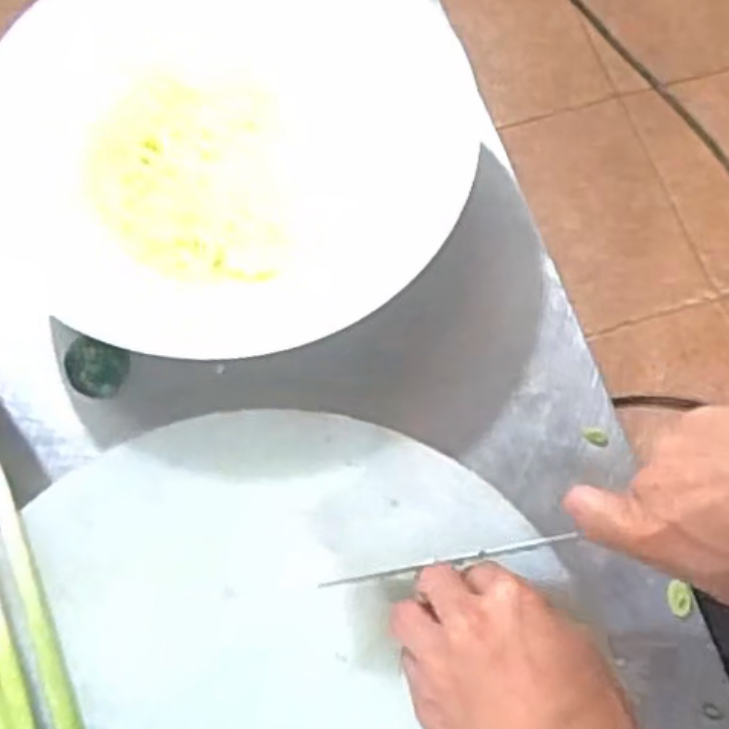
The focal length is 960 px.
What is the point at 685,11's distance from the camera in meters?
1.68

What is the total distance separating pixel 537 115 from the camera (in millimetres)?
1610

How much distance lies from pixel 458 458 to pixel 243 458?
12.3 cm

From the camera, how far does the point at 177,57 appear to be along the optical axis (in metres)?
0.61

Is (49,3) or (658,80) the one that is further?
(658,80)

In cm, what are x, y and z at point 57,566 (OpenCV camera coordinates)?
(-16.3, 10.6, 52.3)

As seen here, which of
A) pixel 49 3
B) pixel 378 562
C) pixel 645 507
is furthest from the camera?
pixel 49 3

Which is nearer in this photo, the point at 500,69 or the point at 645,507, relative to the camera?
the point at 645,507

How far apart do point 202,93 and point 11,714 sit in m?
0.37

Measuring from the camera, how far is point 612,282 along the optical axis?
1.49m

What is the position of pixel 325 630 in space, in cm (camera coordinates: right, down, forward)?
(-2.0, 13.6, 50.7)

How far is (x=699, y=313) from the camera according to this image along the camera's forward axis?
4.826 feet

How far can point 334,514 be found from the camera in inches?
20.76

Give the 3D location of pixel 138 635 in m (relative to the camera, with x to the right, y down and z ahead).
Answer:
(-0.115, 0.138, 0.506)

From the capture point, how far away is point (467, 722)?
400mm

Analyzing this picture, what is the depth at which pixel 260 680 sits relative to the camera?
0.50 m

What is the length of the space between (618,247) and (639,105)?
0.28m

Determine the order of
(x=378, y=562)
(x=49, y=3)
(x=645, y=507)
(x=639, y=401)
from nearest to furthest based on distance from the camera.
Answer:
(x=645, y=507), (x=378, y=562), (x=49, y=3), (x=639, y=401)

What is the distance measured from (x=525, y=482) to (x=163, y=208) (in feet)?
0.90

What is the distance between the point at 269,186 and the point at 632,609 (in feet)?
1.08

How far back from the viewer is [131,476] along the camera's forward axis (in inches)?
21.09

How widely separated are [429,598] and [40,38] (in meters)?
0.42

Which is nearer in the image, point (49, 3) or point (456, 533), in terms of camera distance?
point (456, 533)
